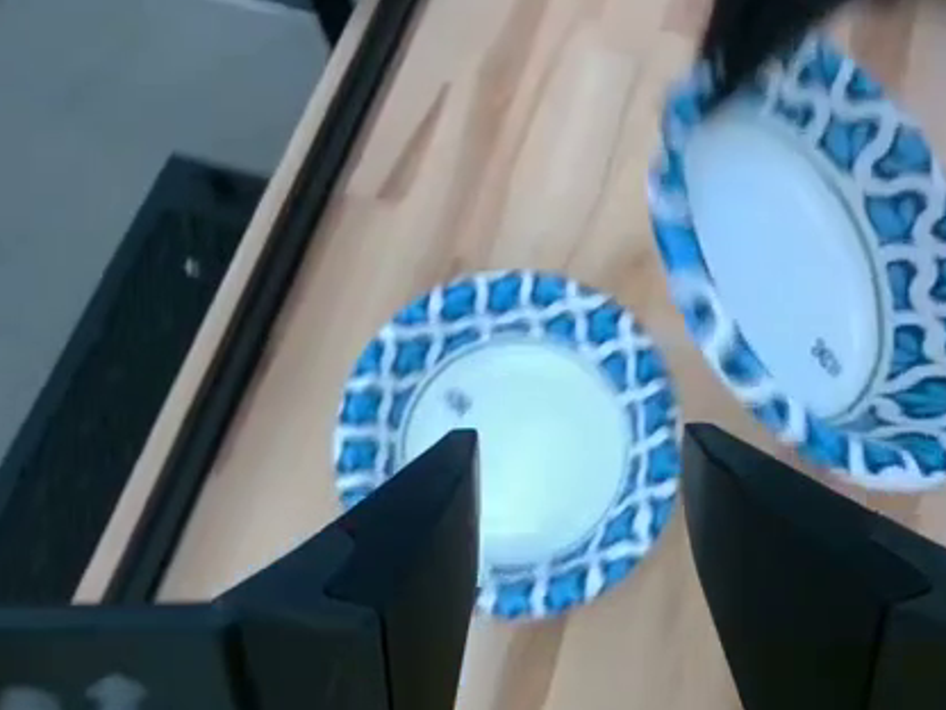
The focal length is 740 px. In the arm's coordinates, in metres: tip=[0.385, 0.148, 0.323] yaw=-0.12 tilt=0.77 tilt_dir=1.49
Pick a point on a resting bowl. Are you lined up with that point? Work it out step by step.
Resting bowl: pixel (501, 438)
Spot straight below the gripper: (558, 601)
Offset right in the image ≈ -0.029 m
Offset up in the image ≈ 0.089 m
Image right, in the arm's axes = (cos(yaw), sin(yaw)) = (cos(-0.12), sin(-0.12)) = (0.993, -0.120)
Image up, in the arm's axes = (-sin(yaw), cos(yaw)) = (0.120, 0.993)
Move = offset right × image right + offset up × image up = -0.029 × (0.993, -0.120) + 0.089 × (0.120, 0.993) = (-0.018, 0.092) m
New position = tip + move = (0.385, 0.148) + (-0.018, 0.092) = (0.367, 0.240) m
Length of the move = √((-0.018)² + 0.092²) = 0.094 m
Lined up (within 0.02 m)? 0.094 ≥ 0.02, so no
